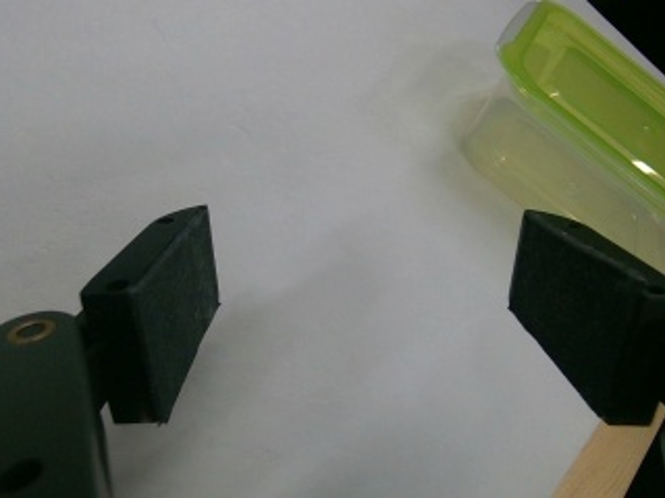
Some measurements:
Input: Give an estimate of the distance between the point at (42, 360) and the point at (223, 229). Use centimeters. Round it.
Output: 8
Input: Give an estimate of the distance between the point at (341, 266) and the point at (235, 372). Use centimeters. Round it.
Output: 5
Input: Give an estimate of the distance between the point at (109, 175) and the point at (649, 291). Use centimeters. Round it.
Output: 14
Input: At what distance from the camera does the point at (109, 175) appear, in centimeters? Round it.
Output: 13
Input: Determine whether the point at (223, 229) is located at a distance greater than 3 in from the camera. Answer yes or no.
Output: yes
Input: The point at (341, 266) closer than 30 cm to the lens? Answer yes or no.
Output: yes
